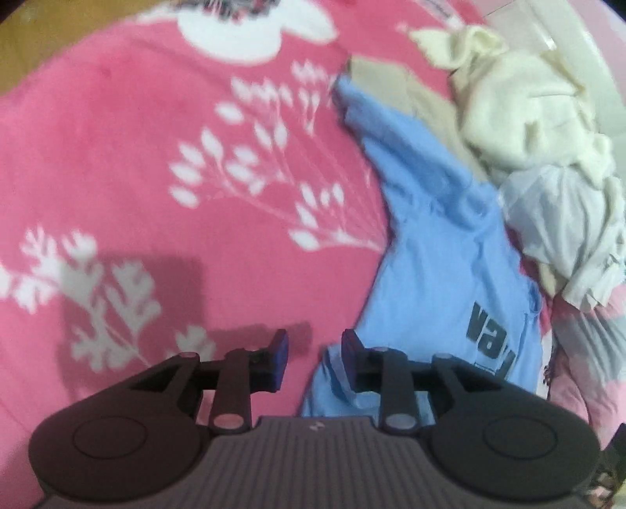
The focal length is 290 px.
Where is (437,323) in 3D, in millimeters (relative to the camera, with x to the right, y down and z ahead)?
(123, 59, 265)

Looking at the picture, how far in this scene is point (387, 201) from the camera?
0.25 metres

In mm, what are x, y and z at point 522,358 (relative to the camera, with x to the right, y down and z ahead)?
(333, 151, 351)

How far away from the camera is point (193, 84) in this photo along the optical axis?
0.553 feet

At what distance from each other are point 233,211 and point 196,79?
0.361ft

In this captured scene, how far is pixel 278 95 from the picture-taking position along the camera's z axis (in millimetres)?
203

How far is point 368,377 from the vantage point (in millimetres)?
95

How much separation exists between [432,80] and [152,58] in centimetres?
36.3

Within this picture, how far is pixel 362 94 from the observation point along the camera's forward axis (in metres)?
0.22

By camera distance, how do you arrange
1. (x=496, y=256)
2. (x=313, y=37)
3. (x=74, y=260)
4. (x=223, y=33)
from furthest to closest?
1. (x=496, y=256)
2. (x=313, y=37)
3. (x=223, y=33)
4. (x=74, y=260)

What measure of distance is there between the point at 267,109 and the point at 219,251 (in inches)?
4.58

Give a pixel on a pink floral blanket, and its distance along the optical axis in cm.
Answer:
(117, 157), 14.1 cm

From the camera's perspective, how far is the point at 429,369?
0.09m

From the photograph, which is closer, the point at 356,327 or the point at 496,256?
the point at 356,327

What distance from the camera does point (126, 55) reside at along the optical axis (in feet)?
0.47

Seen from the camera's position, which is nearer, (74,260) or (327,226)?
(74,260)

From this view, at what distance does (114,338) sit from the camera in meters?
0.13

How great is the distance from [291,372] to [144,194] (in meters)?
0.15
